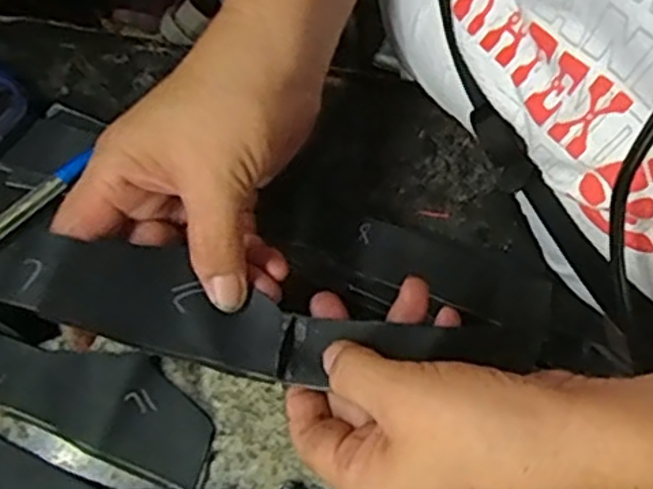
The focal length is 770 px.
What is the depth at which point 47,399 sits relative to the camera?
1.157ft

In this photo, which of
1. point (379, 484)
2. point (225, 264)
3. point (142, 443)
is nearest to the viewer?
point (379, 484)

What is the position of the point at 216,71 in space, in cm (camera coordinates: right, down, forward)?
(-4.1, -6.5, 30.2)

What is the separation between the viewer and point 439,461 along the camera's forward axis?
0.252 metres

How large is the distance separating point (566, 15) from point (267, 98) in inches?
4.61

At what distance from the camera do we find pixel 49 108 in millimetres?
423

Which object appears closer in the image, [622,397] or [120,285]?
[622,397]

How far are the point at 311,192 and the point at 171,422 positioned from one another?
13.0 cm

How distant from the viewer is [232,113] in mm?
301

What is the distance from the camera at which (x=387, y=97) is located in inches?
16.16

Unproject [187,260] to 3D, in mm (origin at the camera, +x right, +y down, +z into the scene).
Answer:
(-56, 7, 322)

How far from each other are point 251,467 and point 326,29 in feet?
0.621

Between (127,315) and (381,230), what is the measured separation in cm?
12.4

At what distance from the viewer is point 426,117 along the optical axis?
0.401m

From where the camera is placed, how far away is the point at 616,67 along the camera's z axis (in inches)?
9.67

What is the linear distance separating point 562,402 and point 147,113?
189 millimetres

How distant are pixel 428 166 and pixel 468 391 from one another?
166mm

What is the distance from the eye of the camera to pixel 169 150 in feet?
0.990

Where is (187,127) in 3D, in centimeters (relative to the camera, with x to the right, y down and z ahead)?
(-5.1, -4.3, 29.9)

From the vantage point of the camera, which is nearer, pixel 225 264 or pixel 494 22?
pixel 494 22

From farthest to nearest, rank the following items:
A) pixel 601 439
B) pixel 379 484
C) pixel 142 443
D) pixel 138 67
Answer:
pixel 138 67 → pixel 142 443 → pixel 379 484 → pixel 601 439

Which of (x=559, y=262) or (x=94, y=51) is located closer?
(x=559, y=262)

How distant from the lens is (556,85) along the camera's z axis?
266 millimetres
